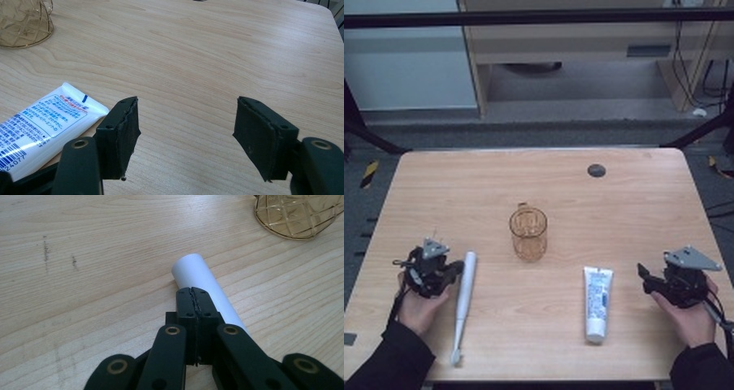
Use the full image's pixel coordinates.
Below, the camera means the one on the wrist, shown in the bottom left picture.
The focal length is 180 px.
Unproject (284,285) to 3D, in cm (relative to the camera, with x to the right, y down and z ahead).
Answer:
(9.2, -0.6, 14.2)

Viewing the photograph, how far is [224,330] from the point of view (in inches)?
2.84

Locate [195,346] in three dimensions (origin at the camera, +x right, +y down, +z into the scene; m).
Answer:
(0.010, 0.024, 0.077)

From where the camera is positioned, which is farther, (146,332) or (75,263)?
(75,263)

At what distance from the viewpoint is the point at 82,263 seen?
0.467 feet

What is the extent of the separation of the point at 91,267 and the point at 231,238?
0.126m

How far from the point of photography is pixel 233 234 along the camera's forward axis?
16.5 centimetres

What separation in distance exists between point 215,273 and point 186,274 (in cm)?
4.4

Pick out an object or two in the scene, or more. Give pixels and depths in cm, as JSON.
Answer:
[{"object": "white handle", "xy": [194, 270], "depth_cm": 10.8}]

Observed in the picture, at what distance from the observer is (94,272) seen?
0.139 meters

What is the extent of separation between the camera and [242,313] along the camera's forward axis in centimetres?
12.9

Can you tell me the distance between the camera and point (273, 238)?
0.166 m

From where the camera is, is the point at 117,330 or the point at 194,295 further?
the point at 117,330

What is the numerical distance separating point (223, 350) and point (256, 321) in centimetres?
7.4

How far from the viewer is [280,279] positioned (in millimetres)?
144

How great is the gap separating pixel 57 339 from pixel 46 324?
1.4 centimetres

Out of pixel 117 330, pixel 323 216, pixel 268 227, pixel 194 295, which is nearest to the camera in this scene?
pixel 194 295

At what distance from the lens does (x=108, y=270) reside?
140 millimetres
